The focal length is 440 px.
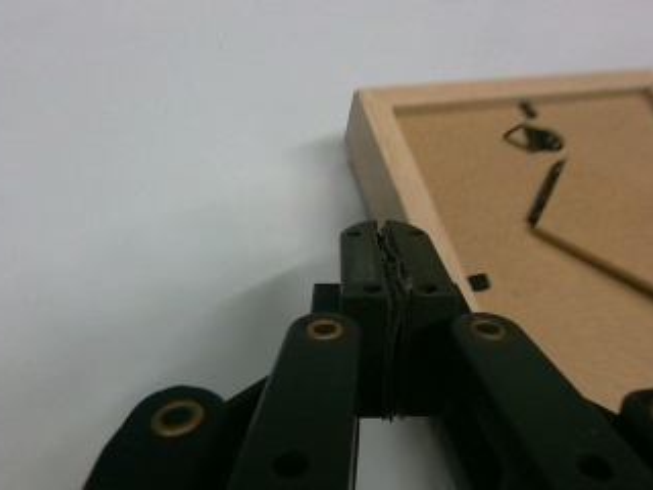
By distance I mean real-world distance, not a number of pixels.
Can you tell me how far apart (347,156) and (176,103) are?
2.70 inches

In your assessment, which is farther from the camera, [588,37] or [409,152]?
[588,37]

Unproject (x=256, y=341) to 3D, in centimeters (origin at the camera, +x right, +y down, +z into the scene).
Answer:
(-2.0, 2.8, 12.7)

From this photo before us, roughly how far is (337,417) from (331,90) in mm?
155

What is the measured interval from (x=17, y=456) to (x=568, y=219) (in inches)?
5.84

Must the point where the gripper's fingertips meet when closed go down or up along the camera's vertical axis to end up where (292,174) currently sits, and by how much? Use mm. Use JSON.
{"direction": "up", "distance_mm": 27}

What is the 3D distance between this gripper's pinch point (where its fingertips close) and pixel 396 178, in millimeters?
26

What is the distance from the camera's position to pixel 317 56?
194 mm

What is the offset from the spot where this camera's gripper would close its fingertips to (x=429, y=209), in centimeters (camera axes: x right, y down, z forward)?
(1.4, -1.1, 0.3)

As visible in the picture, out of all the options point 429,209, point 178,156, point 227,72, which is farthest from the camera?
point 227,72

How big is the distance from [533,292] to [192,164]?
0.382ft

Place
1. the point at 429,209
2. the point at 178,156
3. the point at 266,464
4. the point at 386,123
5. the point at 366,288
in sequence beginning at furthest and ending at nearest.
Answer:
1. the point at 178,156
2. the point at 386,123
3. the point at 429,209
4. the point at 366,288
5. the point at 266,464

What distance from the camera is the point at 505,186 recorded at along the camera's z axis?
0.132 metres

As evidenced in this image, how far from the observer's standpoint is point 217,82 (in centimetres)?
17.8

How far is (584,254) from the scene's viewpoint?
0.108 m

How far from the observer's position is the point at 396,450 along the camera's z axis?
116 mm

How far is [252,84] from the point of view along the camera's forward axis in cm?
18.0

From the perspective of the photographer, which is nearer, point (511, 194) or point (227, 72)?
point (511, 194)

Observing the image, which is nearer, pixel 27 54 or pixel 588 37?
pixel 27 54

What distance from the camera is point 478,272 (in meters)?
0.102

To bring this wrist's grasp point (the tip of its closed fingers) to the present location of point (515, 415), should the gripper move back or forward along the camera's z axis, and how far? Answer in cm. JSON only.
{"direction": "back", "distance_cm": 5.8}

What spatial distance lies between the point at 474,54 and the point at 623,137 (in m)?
0.086

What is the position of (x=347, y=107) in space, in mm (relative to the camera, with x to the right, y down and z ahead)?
(9, -56, 180)

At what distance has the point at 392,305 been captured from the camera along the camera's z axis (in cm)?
7.5

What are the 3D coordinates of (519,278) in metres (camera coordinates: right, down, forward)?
(0.045, 0.008, 0.102)

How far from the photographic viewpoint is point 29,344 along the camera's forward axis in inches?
4.72

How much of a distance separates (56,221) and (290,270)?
0.074 metres
